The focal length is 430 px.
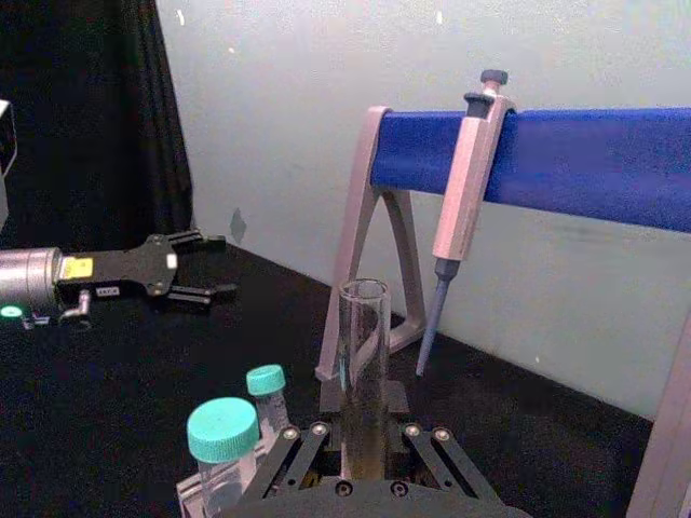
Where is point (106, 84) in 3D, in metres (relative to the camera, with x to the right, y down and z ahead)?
(-0.500, -0.370, 0.891)

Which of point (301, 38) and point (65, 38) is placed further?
point (65, 38)

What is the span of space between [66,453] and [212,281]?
0.39m

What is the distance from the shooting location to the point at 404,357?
48.7 centimetres

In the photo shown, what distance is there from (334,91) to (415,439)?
1.770ft

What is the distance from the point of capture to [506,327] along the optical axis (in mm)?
471

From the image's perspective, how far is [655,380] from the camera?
375 millimetres

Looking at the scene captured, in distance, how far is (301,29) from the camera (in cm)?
60.0

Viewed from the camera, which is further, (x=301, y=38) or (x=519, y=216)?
(x=301, y=38)

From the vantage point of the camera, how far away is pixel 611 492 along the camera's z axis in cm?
30.9

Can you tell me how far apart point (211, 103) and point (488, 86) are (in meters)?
0.68

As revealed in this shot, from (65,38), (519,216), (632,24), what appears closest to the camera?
(632,24)

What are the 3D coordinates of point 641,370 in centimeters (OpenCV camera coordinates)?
(27.0, 10.1, 38.1)

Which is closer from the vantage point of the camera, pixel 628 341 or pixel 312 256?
pixel 628 341

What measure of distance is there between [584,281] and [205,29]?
0.76m

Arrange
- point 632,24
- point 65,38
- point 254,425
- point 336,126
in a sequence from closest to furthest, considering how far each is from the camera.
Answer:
1. point 254,425
2. point 632,24
3. point 336,126
4. point 65,38

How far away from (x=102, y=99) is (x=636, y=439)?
3.443ft

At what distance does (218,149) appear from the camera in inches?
34.07

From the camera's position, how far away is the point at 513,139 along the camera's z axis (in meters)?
0.30

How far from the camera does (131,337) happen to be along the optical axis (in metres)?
0.54

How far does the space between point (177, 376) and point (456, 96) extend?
42.5 cm

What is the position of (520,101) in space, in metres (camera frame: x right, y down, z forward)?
(0.170, -0.151, 0.405)

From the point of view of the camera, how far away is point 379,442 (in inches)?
5.49
